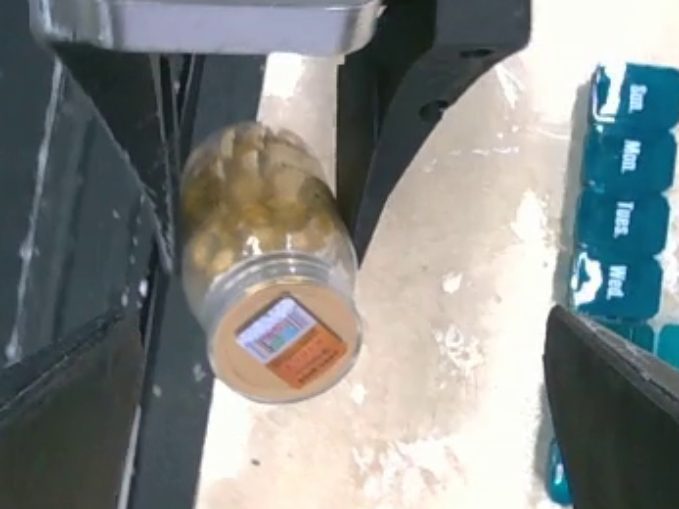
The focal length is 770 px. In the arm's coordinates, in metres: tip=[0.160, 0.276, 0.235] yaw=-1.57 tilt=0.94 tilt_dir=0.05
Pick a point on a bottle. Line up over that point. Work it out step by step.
Bottle: at (269, 265)
Going straight down, the gripper lands at: (355, 315)
Offset right in the picture ~ -0.022 m
Offset up in the picture ~ 0.013 m
Picture right, in the arm's axes = (cos(yaw), sin(yaw)) = (cos(-1.57), sin(-1.57)) = (0.001, -1.000)
Picture up, in the arm's axes = (-sin(yaw), cos(yaw)) = (1.000, 0.001)
Move = offset right * picture right + offset up * picture up = -0.022 * (0.001, -1.000) + 0.013 * (1.000, 0.001) = (0.013, 0.022) m
Goal = tip + move = (0.160, 0.276) + (0.013, 0.022) = (0.173, 0.298) m
Length of the move = sqrt(0.013**2 + 0.022**2) = 0.026 m
Lined up to begin with (within 0.02 m)? 0.026 >= 0.02, so no
